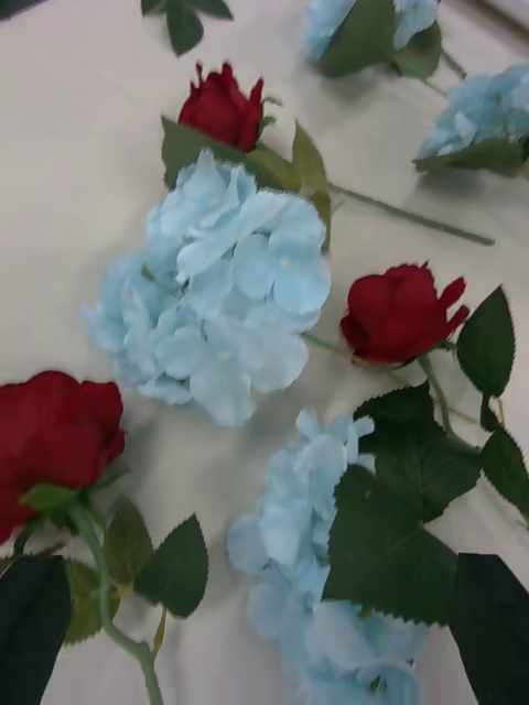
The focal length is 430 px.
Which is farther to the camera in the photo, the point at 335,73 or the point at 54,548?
the point at 335,73

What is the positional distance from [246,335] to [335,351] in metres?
0.133

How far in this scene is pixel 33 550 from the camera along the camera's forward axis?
0.761 feet

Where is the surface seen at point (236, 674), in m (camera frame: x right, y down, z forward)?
(-0.014, 0.177, 0.234)

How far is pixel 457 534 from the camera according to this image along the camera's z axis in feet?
0.974

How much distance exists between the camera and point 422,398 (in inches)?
12.52

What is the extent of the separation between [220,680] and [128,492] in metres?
0.113

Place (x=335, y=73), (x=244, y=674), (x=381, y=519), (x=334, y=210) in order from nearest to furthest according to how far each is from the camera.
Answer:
1. (x=381, y=519)
2. (x=244, y=674)
3. (x=334, y=210)
4. (x=335, y=73)

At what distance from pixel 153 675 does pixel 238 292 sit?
0.197 metres

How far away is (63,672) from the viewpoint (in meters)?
0.216

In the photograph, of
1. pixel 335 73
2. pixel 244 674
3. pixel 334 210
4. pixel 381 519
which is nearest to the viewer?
pixel 381 519

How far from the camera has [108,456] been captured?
0.235 metres

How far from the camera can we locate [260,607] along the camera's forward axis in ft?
0.818

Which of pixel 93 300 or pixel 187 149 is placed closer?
pixel 187 149

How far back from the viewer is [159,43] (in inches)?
16.29

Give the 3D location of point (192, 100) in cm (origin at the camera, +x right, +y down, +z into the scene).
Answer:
(-5.2, -18.9, 32.1)

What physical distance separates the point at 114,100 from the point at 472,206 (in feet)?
1.167

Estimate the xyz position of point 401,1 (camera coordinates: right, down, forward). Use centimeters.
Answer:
(15.1, -38.1, 46.3)

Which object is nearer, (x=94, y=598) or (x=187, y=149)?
(x=94, y=598)

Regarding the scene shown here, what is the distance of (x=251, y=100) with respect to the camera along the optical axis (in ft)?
1.115

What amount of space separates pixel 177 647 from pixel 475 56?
713 mm

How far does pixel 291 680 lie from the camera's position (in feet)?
0.766

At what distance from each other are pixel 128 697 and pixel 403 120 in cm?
54.2
